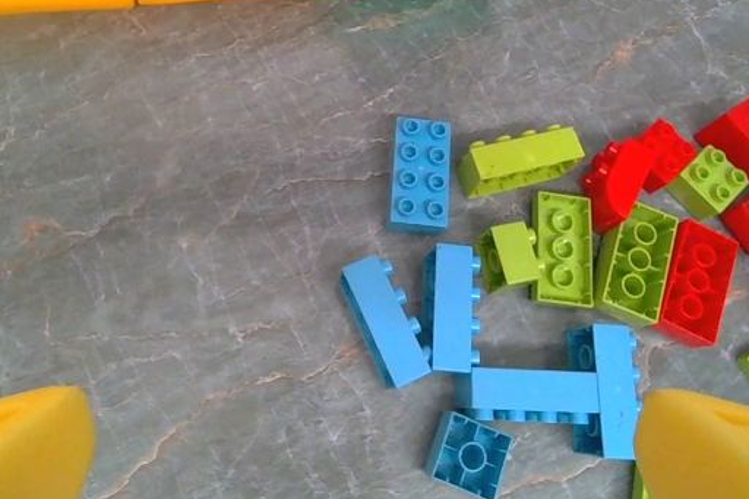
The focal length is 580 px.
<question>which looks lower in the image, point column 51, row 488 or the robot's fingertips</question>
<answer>point column 51, row 488</answer>
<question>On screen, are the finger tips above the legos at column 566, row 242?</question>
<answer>no</answer>
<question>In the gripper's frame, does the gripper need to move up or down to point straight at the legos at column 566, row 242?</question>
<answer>down</answer>
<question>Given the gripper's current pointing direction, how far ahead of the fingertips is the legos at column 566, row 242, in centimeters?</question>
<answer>21.6 cm</answer>
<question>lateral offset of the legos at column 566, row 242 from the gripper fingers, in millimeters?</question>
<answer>right 115 mm</answer>
